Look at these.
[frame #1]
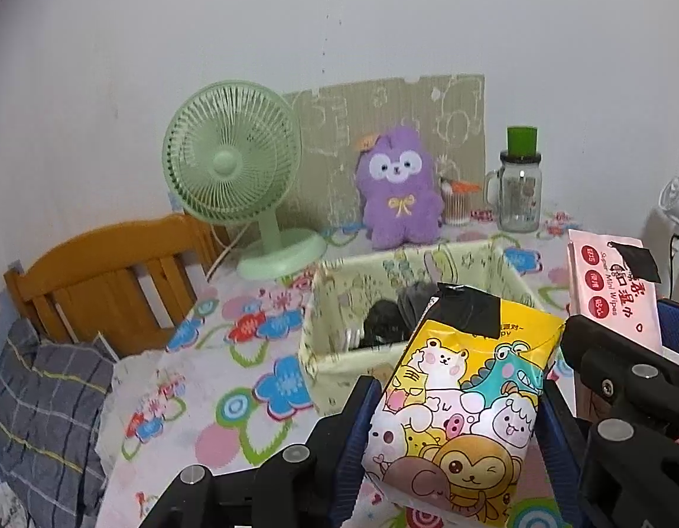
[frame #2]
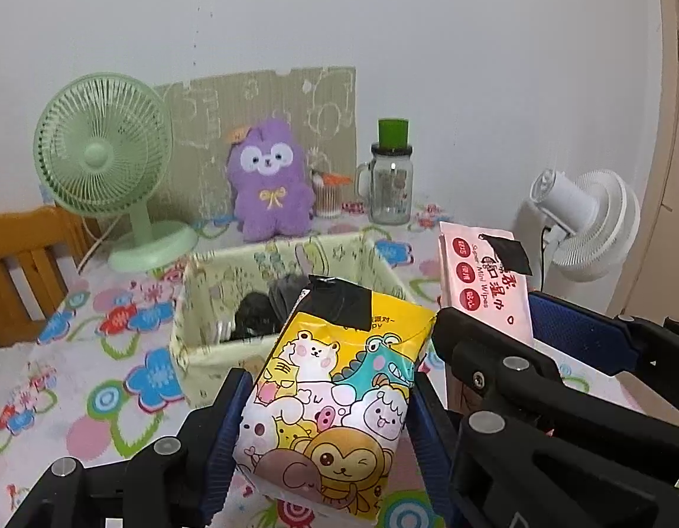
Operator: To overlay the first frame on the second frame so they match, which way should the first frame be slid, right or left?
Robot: left
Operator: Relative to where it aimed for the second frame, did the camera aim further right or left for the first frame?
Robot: left
